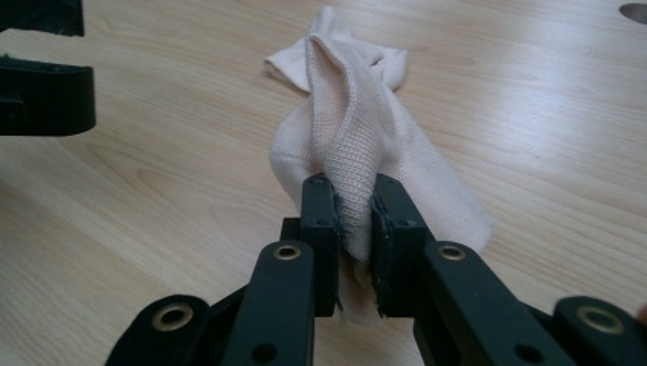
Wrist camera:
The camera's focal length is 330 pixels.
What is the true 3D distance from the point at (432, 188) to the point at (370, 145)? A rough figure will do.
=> 0.04 meters
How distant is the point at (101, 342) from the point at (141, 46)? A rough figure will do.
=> 0.26 meters
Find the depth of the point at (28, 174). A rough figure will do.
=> 0.21 meters
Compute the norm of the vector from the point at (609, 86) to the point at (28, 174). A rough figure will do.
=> 0.42 meters
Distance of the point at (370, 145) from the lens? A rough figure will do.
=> 0.10 meters
